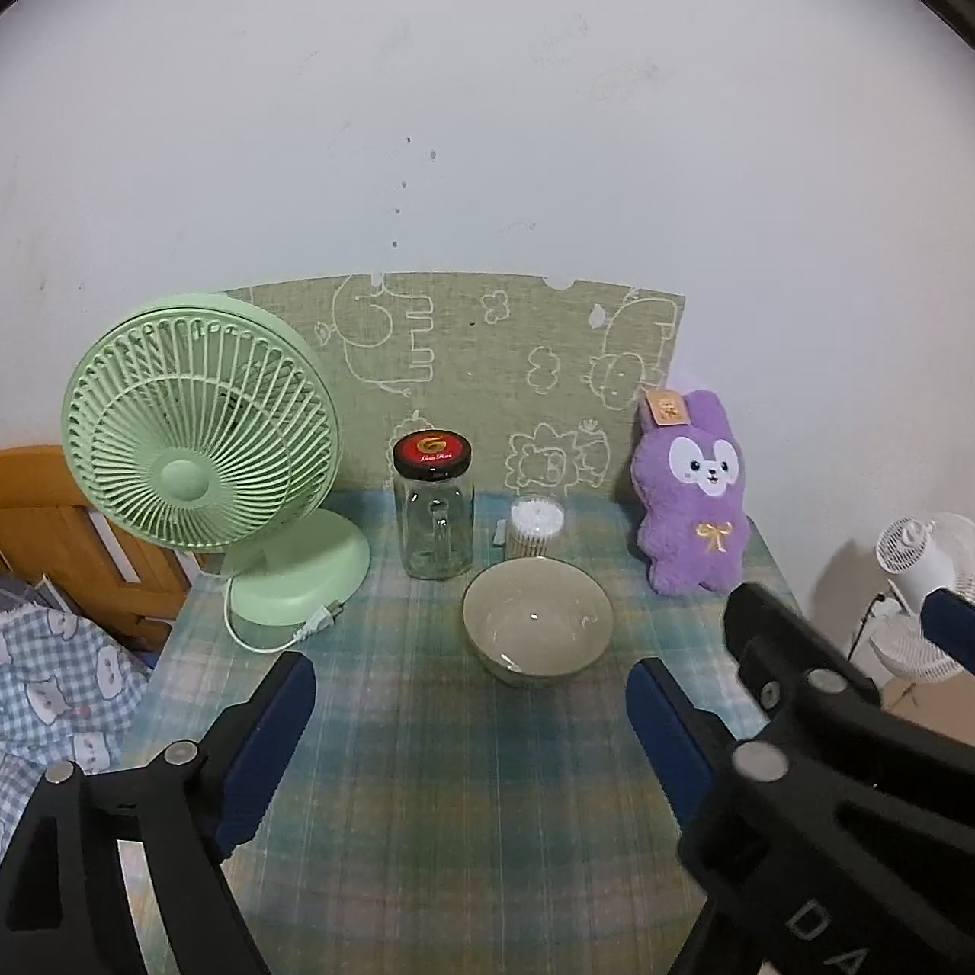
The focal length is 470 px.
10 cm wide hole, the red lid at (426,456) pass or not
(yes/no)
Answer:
Yes.
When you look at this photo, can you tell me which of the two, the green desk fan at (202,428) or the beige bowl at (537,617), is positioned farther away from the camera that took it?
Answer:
The beige bowl.
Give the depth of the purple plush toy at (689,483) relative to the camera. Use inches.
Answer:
Approximately 17.3 in.
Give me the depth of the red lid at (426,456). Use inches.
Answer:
Approximately 16.2 in.
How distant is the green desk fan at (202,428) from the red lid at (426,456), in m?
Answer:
Approximately 0.207 m.
